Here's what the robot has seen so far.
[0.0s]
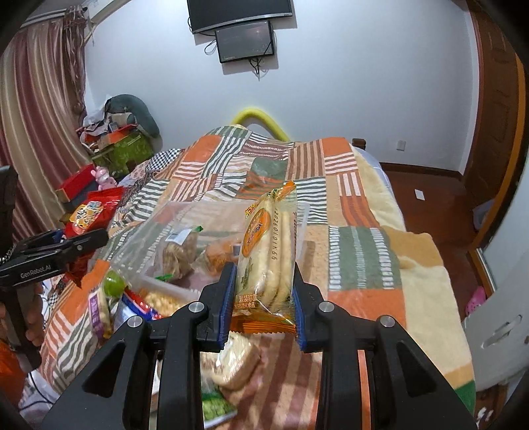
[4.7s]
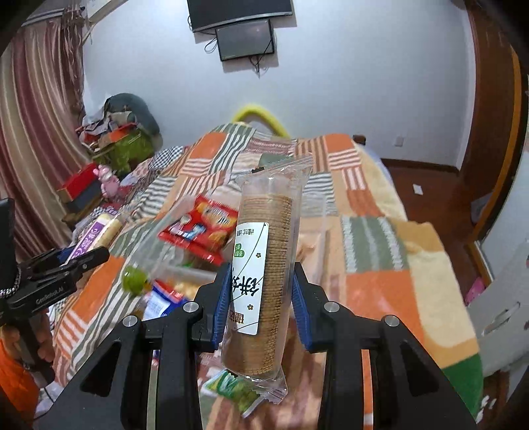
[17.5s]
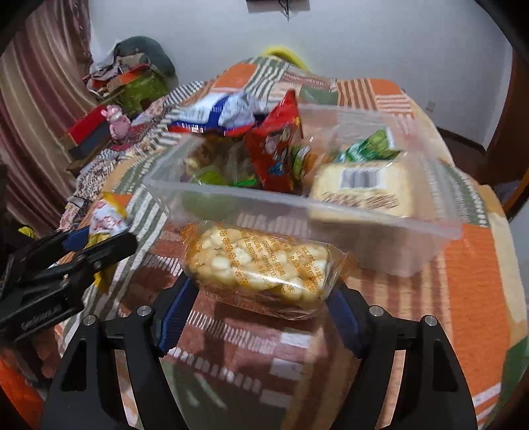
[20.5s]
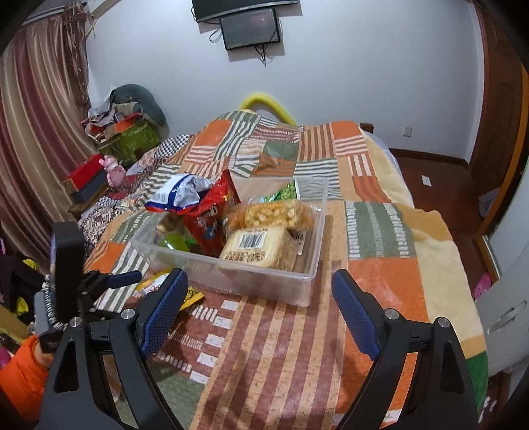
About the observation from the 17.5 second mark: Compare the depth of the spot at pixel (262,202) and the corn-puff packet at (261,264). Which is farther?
the spot at pixel (262,202)
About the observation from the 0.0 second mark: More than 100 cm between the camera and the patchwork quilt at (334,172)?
nope
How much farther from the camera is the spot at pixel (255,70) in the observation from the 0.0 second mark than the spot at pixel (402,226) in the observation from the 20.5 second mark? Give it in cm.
96 cm
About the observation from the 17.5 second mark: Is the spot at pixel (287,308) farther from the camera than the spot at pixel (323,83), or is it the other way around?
the spot at pixel (323,83)
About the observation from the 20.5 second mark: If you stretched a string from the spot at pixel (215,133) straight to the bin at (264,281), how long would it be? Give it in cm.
72 cm
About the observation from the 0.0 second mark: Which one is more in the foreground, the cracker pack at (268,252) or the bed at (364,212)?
the cracker pack
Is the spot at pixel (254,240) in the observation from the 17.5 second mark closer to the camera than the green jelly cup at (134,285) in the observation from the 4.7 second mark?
yep
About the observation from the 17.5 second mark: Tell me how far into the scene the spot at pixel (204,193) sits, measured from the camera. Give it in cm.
14 cm
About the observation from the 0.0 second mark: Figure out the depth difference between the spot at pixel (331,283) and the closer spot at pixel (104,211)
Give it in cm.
7 cm
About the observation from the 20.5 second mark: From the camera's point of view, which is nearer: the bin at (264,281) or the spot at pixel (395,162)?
the bin at (264,281)
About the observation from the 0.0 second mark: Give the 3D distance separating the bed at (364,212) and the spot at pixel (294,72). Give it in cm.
129 cm
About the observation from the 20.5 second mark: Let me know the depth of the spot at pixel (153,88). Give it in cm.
136 cm
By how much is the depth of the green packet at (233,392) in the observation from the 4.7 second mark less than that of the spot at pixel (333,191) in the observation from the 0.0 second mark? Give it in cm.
35 cm
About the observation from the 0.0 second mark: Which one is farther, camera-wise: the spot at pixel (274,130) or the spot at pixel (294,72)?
the spot at pixel (274,130)
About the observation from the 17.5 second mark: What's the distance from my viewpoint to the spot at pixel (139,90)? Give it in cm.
111 cm
